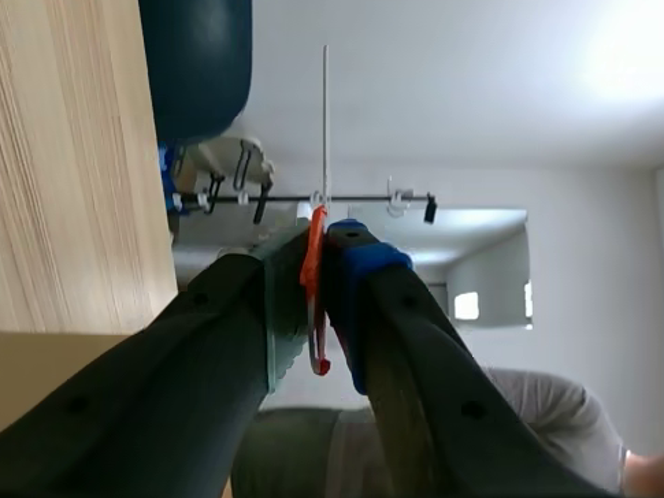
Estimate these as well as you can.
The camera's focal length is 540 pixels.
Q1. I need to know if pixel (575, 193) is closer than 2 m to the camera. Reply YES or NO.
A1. NO

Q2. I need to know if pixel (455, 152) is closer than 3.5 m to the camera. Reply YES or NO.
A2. YES

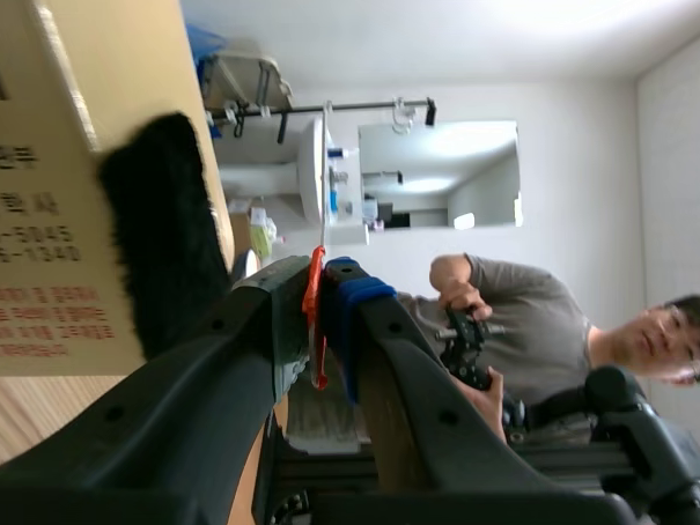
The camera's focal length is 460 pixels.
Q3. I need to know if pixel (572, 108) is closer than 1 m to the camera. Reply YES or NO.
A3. NO

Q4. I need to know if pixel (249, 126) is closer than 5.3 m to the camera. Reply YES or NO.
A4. YES

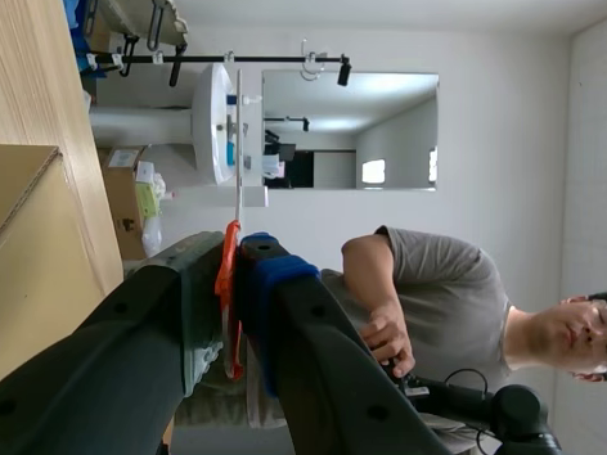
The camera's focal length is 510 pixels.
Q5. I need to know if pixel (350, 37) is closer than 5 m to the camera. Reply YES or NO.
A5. YES

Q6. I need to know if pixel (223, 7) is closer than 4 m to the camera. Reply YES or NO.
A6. YES

